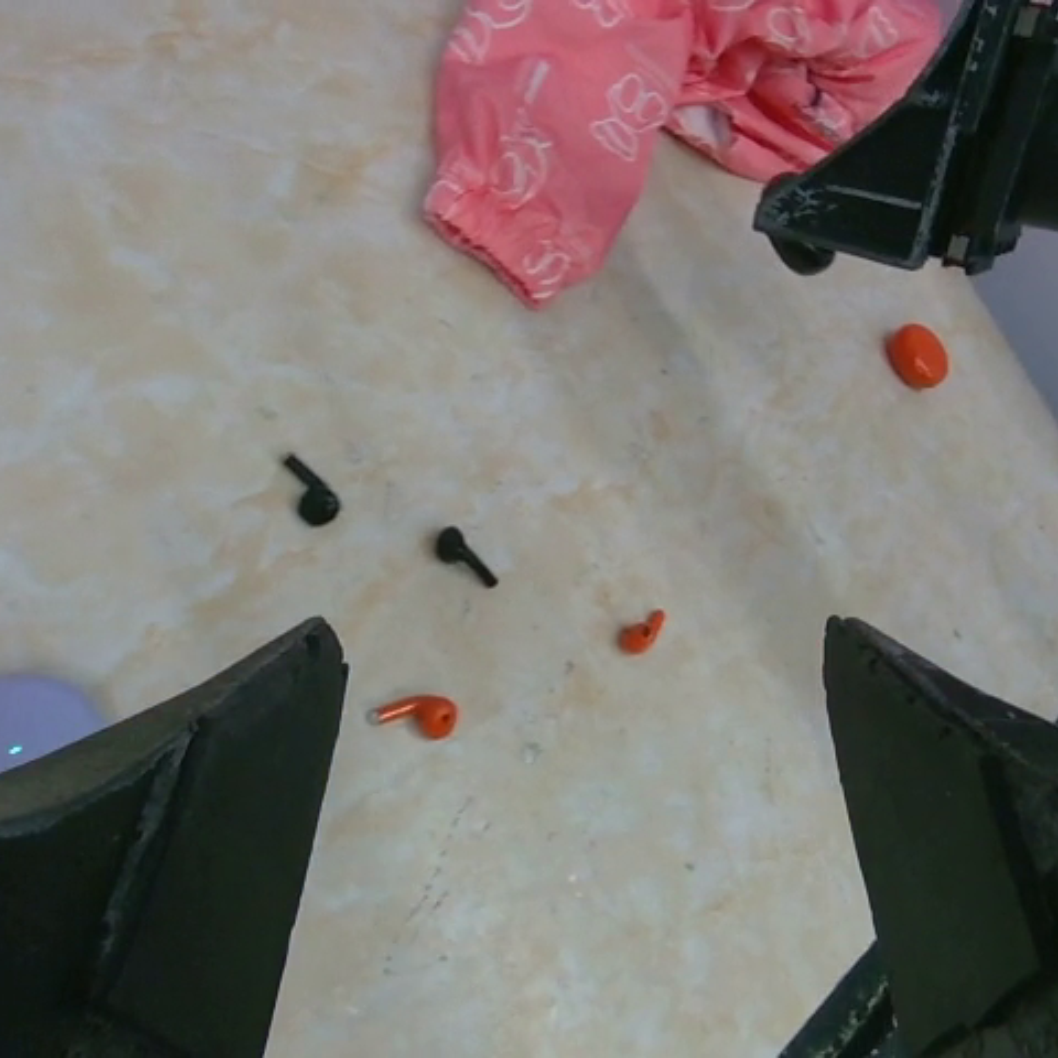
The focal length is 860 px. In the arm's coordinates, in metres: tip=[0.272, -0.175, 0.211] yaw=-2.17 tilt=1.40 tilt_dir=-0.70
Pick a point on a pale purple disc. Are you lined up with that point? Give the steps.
Pale purple disc: at (3, 721)
Where the gripper would land, going straight down: (317, 820)
Error right in the image ≈ -0.099 m
Error up in the image ≈ 0.014 m
Image right, in the arm's axes = (cos(yaw), sin(yaw)) = (cos(-2.17), sin(-2.17)) = (-0.564, -0.826)
Image up, in the arm's axes = (-sin(yaw), cos(yaw)) = (0.826, -0.564)
Move = error right × image right + error up × image up = -0.099 × (-0.564, -0.826) + 0.014 × (0.826, -0.564) = (0.067, 0.074) m
Goal = tip + move = (0.272, -0.175) + (0.067, 0.074) = (0.339, -0.101) m
Length of the move = √(0.067² + 0.074²) = 0.100 m
Lined up (within 0.02 m)? 0.100 ≥ 0.02, so no
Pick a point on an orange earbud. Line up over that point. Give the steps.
Orange earbud: at (433, 710)
Where the gripper would land, going straight down: (317, 820)
Error right in the image ≈ 0.036 m
Error up in the image ≈ 0.044 m
Image right, in the arm's axes = (cos(yaw), sin(yaw)) = (cos(-2.17), sin(-2.17)) = (-0.564, -0.826)
Image up, in the arm's axes = (-sin(yaw), cos(yaw)) = (0.826, -0.564)
Move = error right × image right + error up × image up = 0.036 × (-0.564, -0.826) + 0.044 × (0.826, -0.564) = (0.016, -0.055) m
Goal = tip + move = (0.272, -0.175) + (0.016, -0.055) = (0.288, -0.230) m
Length of the move = √(0.016² + (-0.055)²) = 0.057 m
Lined up before moving (within 0.02 m)? 0.057 ≥ 0.02, so no
